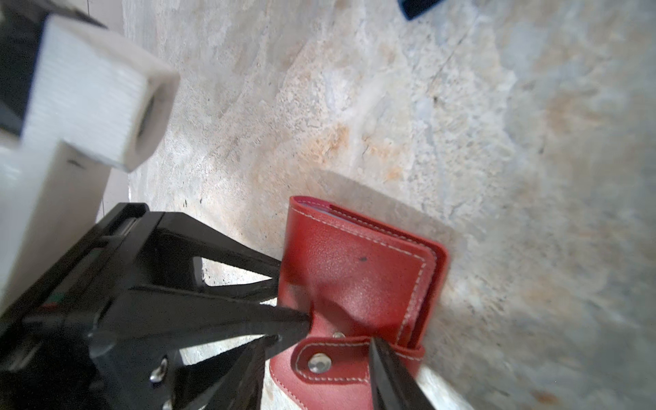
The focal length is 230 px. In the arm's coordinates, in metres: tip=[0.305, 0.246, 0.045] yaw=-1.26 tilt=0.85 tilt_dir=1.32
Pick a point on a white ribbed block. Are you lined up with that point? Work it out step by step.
White ribbed block: at (89, 96)
Going straight down, the gripper lands at: (313, 353)
Offset right in the picture ≈ -0.021 m
Offset up in the picture ≈ 0.084 m
Picture right, in the arm's axes = (cos(yaw), sin(yaw)) = (cos(-1.26), sin(-1.26)) = (0.306, -0.952)
Picture up, in the arm's axes = (-sin(yaw), cos(yaw)) = (0.952, 0.306)
Move = offset right × picture right + offset up × picture up = -0.021 × (0.306, -0.952) + 0.084 × (0.952, 0.306) = (0.074, 0.046) m
Goal = tip + move = (0.305, 0.246) + (0.074, 0.046) = (0.379, 0.292) m
Length of the move = √(0.074² + 0.046²) = 0.087 m
Lined up (within 0.02 m)? 0.087 ≥ 0.02, so no
